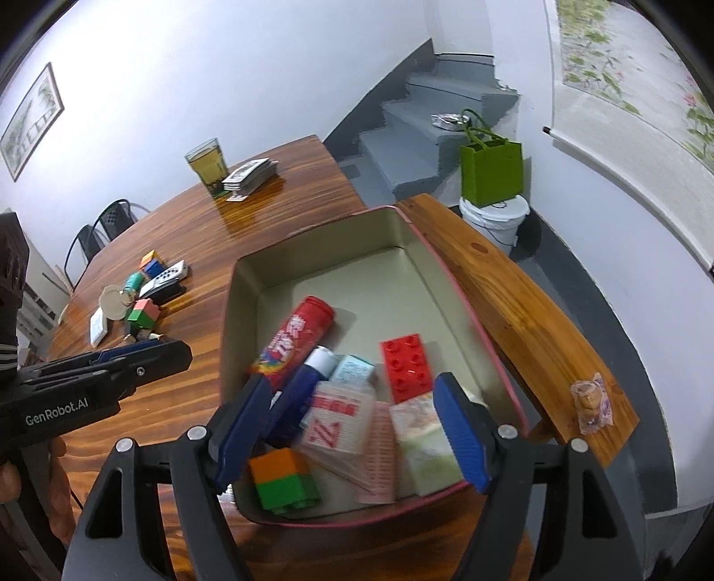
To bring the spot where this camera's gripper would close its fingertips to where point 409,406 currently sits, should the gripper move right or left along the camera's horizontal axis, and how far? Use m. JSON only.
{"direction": "right", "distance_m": 0.034}

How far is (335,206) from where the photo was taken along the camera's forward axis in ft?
1.289

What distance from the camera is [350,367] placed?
19.7cm

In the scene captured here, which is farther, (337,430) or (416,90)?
(416,90)

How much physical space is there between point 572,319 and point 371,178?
133.2 cm

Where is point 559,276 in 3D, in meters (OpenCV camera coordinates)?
(0.928, -0.132, 0.967)

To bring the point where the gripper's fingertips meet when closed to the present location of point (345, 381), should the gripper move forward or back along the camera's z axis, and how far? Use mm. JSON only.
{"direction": "forward", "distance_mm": 62}

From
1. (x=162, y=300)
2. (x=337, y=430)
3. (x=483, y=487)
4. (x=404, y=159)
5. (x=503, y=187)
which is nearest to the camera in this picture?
(x=483, y=487)

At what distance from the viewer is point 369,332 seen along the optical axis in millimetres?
243

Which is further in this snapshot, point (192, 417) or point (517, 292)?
point (517, 292)

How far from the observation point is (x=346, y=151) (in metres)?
1.787

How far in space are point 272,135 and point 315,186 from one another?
62.49 inches

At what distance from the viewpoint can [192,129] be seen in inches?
55.14

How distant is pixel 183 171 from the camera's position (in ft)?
5.278

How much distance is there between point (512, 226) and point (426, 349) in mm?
1017

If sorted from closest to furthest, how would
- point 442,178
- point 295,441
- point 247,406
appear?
point 247,406, point 295,441, point 442,178

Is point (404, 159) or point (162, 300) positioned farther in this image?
point (404, 159)

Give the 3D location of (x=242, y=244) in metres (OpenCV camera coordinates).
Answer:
(-0.168, -0.094, 0.391)

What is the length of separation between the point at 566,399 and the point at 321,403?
20.98 inches

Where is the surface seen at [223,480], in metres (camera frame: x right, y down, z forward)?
(-0.036, 0.049, 0.060)

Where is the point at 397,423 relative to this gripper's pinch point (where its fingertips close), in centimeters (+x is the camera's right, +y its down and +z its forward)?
(2.4, 3.0, 1.4)

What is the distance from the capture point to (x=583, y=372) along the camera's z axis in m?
0.422

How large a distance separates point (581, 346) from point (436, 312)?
50.2cm

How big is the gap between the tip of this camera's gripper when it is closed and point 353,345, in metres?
0.110

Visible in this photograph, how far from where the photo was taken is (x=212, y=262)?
1.261ft

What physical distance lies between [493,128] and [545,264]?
0.673 m

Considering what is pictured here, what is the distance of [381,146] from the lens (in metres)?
1.449
